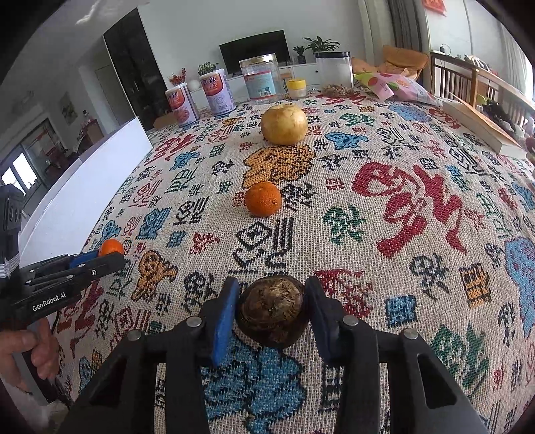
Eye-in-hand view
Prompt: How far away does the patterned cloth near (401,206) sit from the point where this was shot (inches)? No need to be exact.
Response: 6 in

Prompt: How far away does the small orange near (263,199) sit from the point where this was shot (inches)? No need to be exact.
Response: 7 in

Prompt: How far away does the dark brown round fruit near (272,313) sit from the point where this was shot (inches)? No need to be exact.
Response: 4 in

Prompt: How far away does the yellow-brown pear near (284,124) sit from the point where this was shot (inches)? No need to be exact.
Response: 9 in

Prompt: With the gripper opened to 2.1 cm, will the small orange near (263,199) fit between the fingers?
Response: no

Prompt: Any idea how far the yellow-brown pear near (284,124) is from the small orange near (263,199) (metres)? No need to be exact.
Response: 0.12 m

